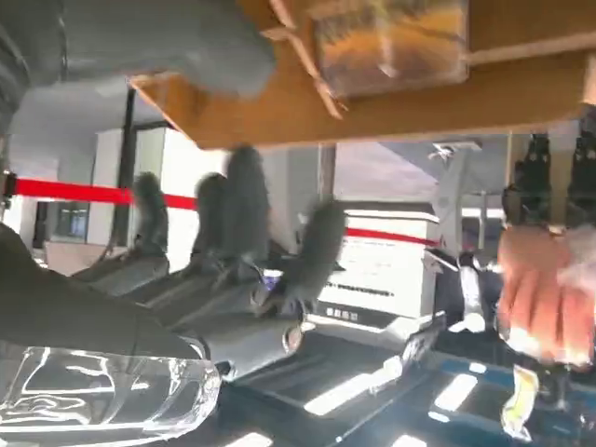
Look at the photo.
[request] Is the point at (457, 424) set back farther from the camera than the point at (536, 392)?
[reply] yep
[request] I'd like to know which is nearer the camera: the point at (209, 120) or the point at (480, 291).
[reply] Looking at the point at (209, 120) and the point at (480, 291), what sits nearer the lens is the point at (209, 120).
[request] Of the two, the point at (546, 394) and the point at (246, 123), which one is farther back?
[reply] Measured from the camera, the farther of the point at (546, 394) and the point at (246, 123) is the point at (546, 394).
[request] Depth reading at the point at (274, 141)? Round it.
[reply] The point at (274, 141) appears at a camera distance of 0.2 m.
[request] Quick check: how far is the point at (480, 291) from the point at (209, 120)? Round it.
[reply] As the crow flies, the point at (480, 291) to the point at (209, 120) is 2.0 m.
